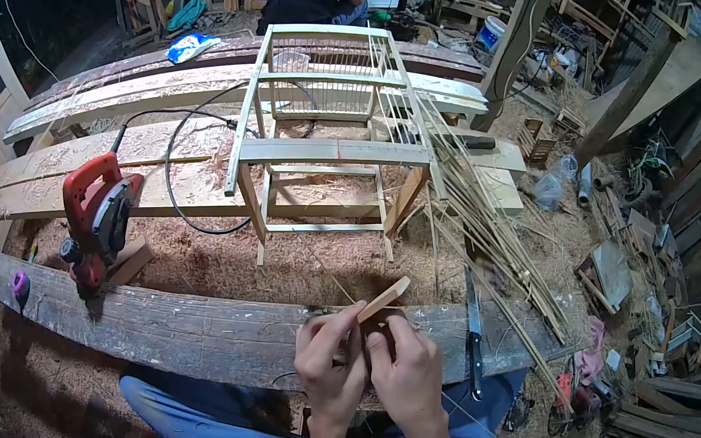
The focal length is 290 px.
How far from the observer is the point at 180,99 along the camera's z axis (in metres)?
0.650

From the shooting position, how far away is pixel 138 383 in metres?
0.316

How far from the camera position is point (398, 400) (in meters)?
0.235

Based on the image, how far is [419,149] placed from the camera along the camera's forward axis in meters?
0.314

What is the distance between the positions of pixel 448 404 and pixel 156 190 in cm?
72.5

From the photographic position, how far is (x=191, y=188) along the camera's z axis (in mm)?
503

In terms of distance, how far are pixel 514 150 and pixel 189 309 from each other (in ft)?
2.677

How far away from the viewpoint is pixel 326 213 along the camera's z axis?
95.9 centimetres

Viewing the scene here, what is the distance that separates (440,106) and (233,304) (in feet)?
2.341

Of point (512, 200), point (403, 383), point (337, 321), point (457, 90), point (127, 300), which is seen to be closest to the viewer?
point (403, 383)

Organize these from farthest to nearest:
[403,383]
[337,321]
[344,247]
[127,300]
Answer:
[344,247], [127,300], [337,321], [403,383]

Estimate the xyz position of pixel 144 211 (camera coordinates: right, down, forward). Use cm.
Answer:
(-41.4, -1.6, 47.3)

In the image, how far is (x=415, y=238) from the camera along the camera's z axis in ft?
3.478

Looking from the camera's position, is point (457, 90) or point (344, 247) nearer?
point (457, 90)

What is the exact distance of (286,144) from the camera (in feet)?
0.946

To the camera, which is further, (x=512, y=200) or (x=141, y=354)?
(x=512, y=200)

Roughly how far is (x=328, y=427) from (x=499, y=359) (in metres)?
0.304

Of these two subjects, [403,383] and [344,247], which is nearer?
[403,383]

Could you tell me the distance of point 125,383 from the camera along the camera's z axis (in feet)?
1.013

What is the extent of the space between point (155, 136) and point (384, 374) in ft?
2.213

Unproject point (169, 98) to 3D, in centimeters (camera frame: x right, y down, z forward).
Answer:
(-50.4, -34.0, 64.4)

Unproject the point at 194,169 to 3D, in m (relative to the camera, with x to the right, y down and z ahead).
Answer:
(-0.320, -0.104, 0.526)

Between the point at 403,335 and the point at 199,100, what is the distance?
2.451 ft
